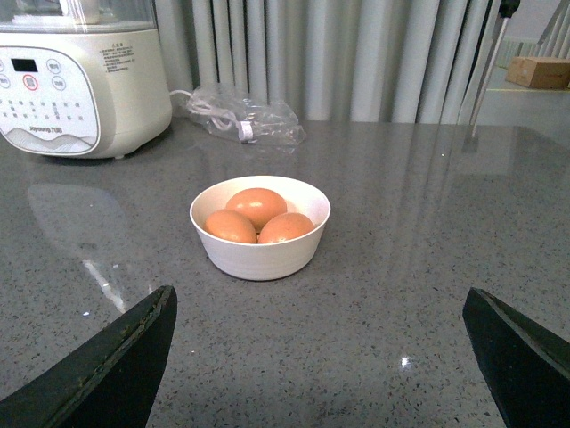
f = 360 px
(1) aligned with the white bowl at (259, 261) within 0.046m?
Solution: Nope.
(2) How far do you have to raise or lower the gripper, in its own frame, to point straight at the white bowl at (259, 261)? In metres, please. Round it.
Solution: Move the gripper 0.09m down.
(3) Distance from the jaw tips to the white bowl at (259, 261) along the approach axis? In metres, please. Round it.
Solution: Estimated 0.14m.
